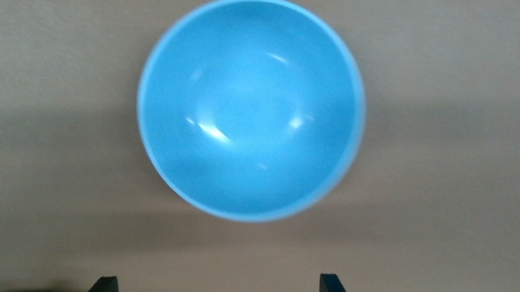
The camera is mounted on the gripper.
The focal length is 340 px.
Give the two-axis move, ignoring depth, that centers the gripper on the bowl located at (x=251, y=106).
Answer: 0.017 m right, 0.089 m up
